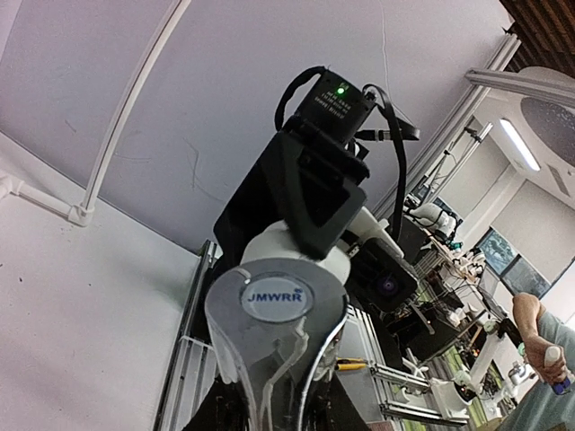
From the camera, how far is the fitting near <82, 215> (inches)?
approximately 21 inches
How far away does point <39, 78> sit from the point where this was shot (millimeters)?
approximately 537 millimeters
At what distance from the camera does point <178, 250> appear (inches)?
approximately 27 inches
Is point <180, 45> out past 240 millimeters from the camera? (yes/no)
yes
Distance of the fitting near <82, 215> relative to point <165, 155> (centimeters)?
approximately 23 centimeters
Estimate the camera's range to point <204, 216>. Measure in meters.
approximately 0.72 meters
